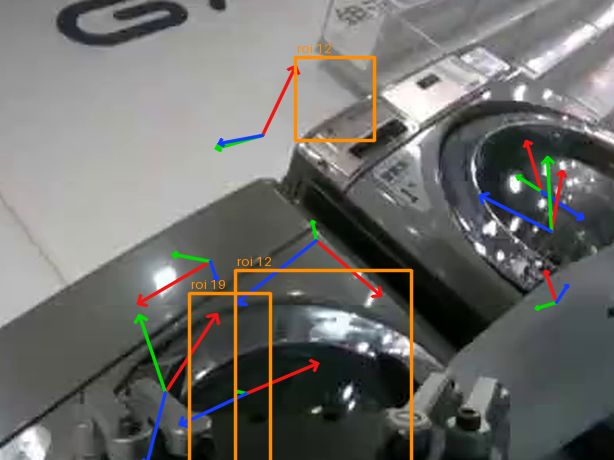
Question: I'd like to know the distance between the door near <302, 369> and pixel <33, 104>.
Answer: 1.82 m

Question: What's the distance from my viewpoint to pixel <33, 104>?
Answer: 1.97 m

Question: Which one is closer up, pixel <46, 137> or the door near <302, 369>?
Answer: The door near <302, 369>

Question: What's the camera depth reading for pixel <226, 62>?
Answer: 2.43 m

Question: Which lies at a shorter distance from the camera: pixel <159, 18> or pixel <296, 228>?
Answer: Pixel <296, 228>

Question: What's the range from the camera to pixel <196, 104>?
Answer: 2.21 m

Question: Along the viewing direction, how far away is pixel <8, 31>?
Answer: 2.17 m

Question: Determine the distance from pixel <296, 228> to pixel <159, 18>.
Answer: 2.07 m

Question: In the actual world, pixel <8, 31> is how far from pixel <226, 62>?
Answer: 0.97 m

